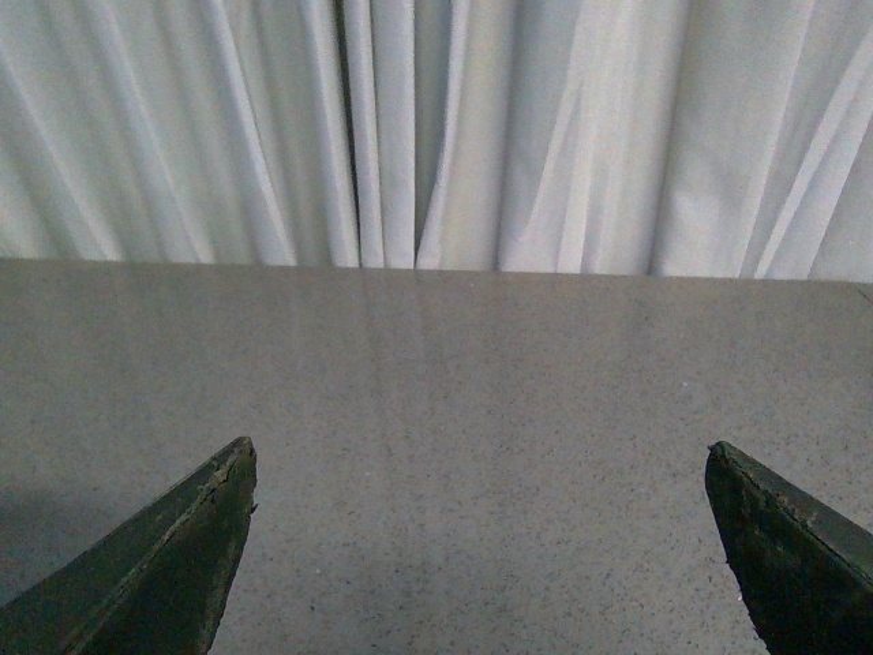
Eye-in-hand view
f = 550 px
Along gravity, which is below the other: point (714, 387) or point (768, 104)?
Point (714, 387).
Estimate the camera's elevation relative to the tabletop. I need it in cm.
29.5 centimetres.
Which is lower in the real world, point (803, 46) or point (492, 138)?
Point (492, 138).
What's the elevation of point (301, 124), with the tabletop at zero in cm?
17.5 centimetres.
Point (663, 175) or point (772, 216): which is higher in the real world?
Point (663, 175).
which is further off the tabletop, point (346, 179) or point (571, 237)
Point (346, 179).
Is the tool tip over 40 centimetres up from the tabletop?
No.
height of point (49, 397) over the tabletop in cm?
0.0 centimetres.
